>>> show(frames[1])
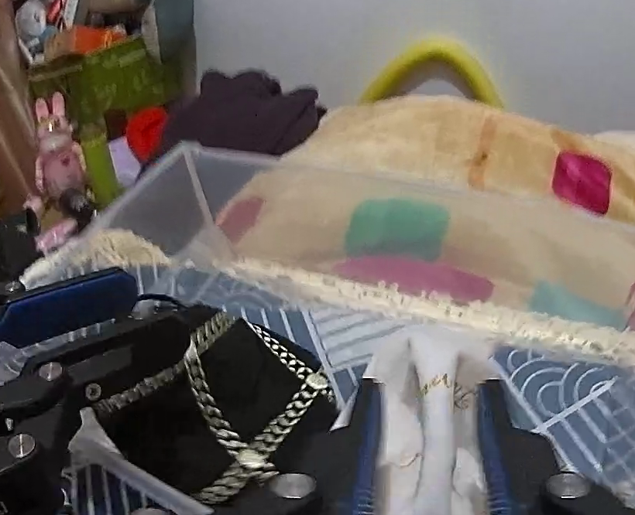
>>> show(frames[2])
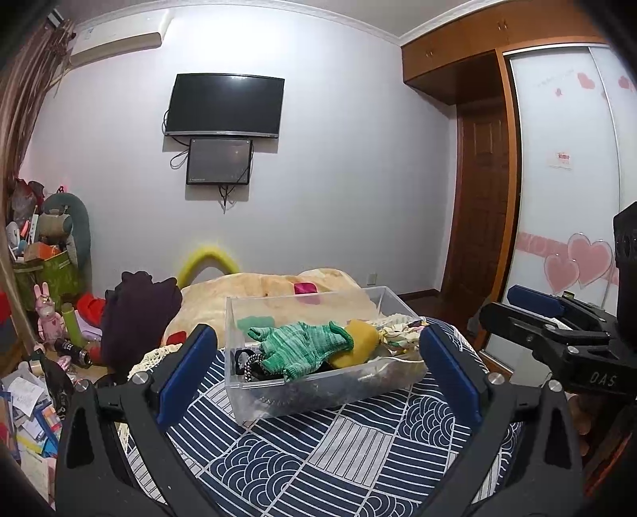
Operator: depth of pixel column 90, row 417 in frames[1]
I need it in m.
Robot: 0.144
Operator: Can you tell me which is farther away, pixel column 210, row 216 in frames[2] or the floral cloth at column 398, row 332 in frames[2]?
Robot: pixel column 210, row 216 in frames[2]
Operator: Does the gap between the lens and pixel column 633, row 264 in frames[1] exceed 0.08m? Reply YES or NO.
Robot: YES
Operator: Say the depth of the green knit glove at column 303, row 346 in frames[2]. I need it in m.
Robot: 0.226
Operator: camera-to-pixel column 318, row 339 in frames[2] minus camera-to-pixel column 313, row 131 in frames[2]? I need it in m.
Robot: -1.268
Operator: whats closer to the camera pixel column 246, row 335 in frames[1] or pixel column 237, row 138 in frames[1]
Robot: pixel column 246, row 335 in frames[1]
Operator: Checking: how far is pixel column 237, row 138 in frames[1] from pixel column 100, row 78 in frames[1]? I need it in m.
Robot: 0.915
